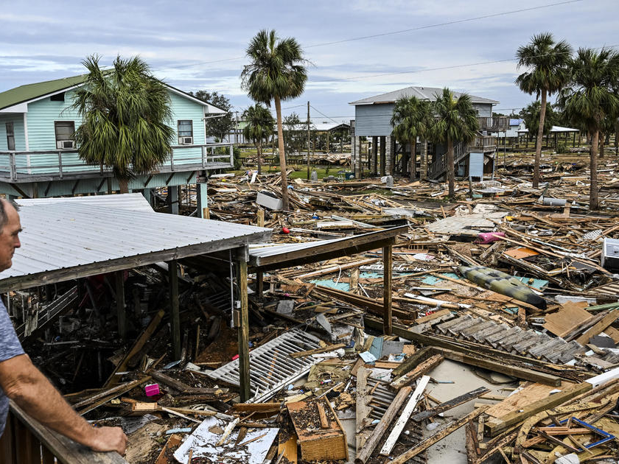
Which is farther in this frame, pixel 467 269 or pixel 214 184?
pixel 214 184

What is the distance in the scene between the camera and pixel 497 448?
7505 mm

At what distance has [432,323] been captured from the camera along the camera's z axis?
42.3 ft

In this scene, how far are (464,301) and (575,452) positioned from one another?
7.80 metres

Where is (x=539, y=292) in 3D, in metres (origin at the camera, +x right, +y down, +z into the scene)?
(6.36, 1.67, 16.29)

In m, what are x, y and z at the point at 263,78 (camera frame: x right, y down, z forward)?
(-2.30, -7.62, 27.98)

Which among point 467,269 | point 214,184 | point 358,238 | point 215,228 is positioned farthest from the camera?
point 214,184

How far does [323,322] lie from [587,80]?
22446mm

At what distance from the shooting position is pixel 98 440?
2.19 meters

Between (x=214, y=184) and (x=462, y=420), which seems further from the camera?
(x=214, y=184)

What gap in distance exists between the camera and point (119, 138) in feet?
62.0

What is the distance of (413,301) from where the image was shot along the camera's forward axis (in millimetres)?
15092

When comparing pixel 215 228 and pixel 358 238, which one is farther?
pixel 358 238

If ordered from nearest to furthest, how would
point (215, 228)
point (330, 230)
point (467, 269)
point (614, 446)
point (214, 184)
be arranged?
point (614, 446) < point (215, 228) < point (467, 269) < point (330, 230) < point (214, 184)

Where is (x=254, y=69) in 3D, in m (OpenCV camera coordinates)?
(-2.78, -8.19, 28.40)

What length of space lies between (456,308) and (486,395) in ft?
17.4

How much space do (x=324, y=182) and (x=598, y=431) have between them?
121 ft

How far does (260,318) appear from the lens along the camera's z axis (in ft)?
40.9

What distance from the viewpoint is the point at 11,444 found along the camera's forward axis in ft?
9.03

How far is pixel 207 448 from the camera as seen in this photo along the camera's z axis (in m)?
7.67

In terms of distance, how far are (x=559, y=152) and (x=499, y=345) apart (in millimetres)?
69772

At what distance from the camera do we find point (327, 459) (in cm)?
746

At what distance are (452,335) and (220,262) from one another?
507 centimetres
